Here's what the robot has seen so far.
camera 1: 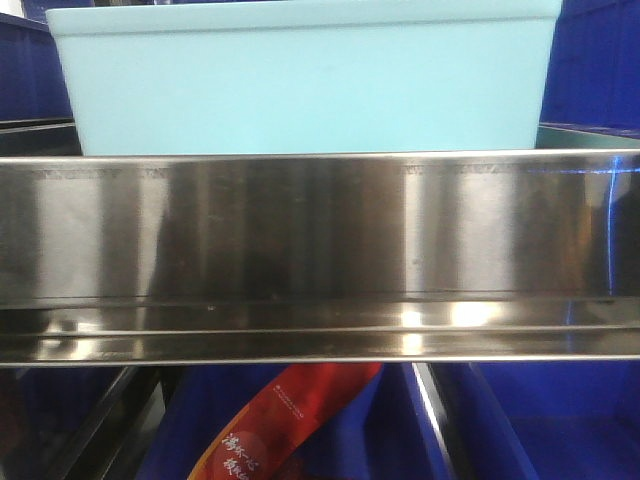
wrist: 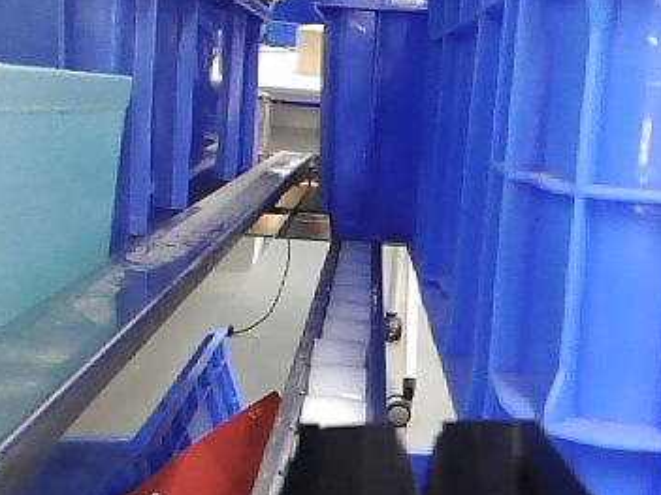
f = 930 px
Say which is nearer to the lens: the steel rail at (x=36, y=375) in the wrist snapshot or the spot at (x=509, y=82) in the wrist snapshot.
spot at (x=509, y=82) in the wrist snapshot
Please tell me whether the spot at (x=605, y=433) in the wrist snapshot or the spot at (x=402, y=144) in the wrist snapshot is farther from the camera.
spot at (x=402, y=144) in the wrist snapshot
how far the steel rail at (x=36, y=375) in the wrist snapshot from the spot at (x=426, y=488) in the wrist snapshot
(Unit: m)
0.235
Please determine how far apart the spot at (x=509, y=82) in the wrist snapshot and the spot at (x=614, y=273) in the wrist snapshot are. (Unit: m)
0.070
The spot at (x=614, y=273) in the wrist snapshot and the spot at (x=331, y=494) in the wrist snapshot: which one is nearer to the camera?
spot at (x=331, y=494) in the wrist snapshot
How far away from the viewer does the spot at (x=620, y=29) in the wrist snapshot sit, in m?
0.194
